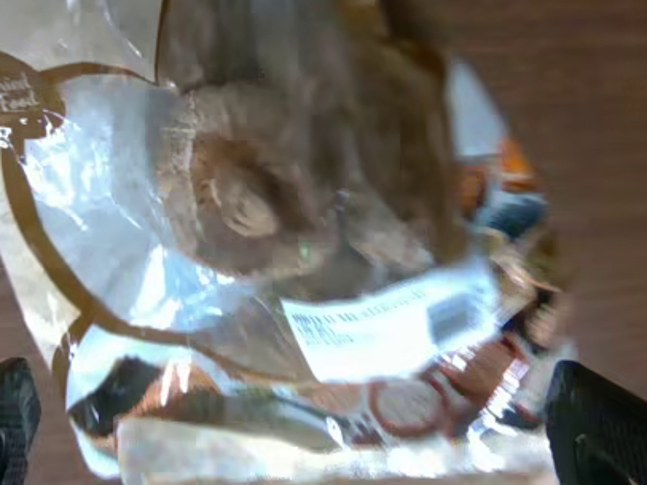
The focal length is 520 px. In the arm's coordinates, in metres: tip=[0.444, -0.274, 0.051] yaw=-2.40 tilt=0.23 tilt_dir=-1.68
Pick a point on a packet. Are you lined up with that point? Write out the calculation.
Packet: at (263, 206)
Spot straight below the gripper: (273, 314)
Gap right in the image ≈ -0.003 m
Gap up in the image ≈ 0.028 m
Image right, in the arm's axes = (cos(yaw), sin(yaw)) = (cos(-2.40), sin(-2.40)) = (-0.737, -0.675)
Image up, in the arm's axes = (-sin(yaw), cos(yaw)) = (0.675, -0.737)
Move = gap right × image right + gap up × image up = -0.003 × (-0.737, -0.675) + 0.028 × (0.675, -0.737) = (0.021, -0.019) m
Goal = tip + move = (0.444, -0.274) + (0.021, -0.019) = (0.465, -0.293) m
Length of the move = √(0.021² + (-0.019)²) = 0.028 m
Lined up (within 0.02 m)? 0.028 ≥ 0.02, so no
